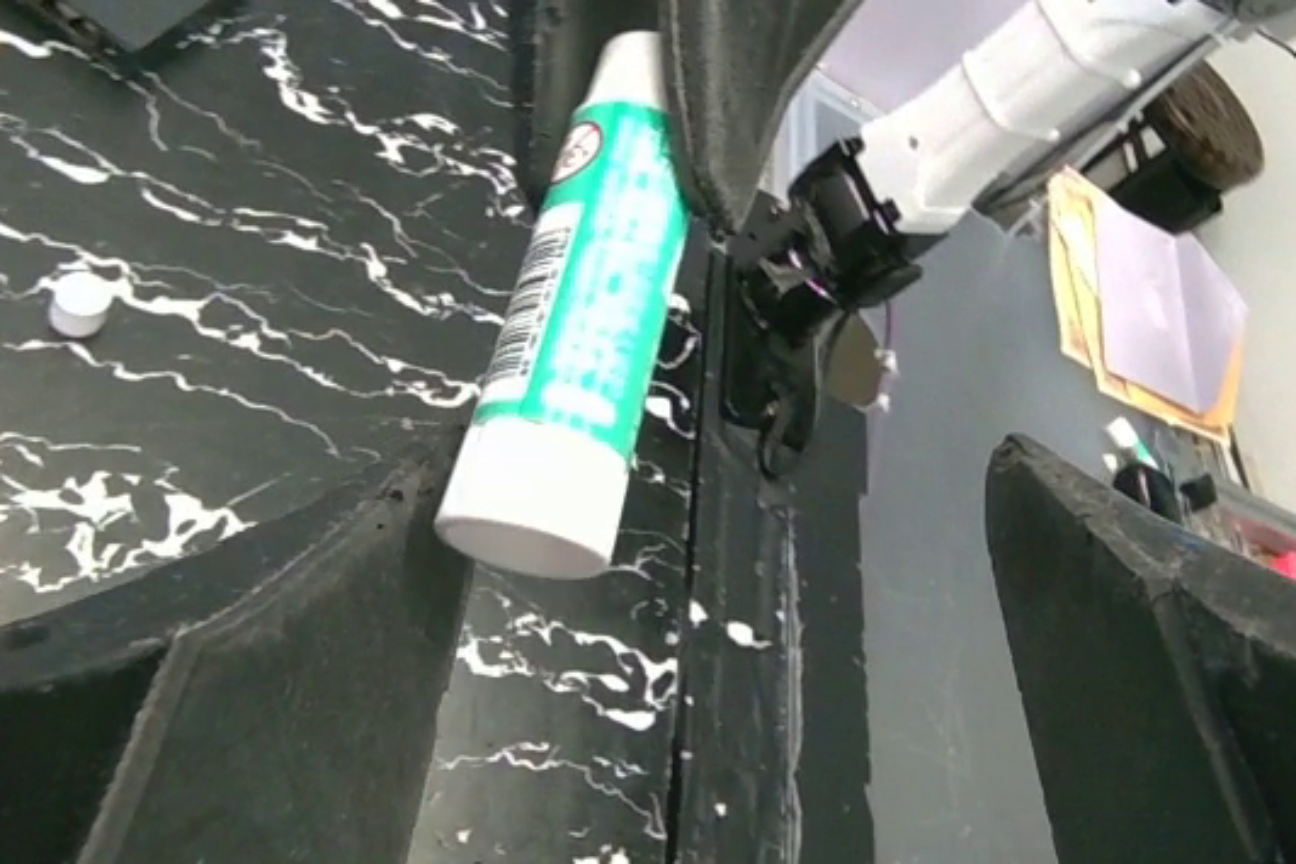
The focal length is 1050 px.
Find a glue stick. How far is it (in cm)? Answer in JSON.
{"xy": [540, 476], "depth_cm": 11.1}
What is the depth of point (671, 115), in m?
0.137
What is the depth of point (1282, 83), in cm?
281.2
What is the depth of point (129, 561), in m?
0.410
